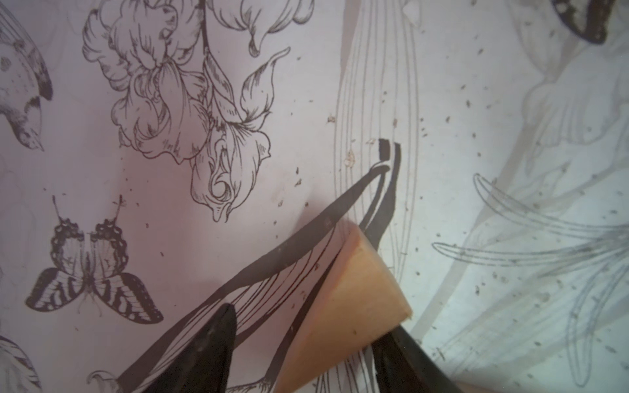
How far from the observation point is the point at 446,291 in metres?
0.093

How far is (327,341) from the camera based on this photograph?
74 millimetres

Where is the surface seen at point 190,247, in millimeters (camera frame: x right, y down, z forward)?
(-59, 27, 115)

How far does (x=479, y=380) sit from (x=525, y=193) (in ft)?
0.243

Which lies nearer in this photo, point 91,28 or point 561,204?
point 561,204

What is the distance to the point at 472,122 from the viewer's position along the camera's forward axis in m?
0.090

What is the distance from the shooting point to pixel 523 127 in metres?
0.087

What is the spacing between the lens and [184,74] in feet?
0.374

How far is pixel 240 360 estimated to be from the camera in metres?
0.111

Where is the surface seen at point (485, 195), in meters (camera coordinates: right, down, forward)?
(0.074, 0.001, 0.090)

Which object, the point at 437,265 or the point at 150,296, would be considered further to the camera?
the point at 150,296

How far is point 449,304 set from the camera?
0.093 m

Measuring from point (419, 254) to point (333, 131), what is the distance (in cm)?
6.3

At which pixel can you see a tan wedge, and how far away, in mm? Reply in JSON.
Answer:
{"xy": [350, 296], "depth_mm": 71}

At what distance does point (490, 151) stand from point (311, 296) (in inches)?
3.77

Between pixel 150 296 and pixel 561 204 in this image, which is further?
pixel 150 296

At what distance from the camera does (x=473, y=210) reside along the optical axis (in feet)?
0.298
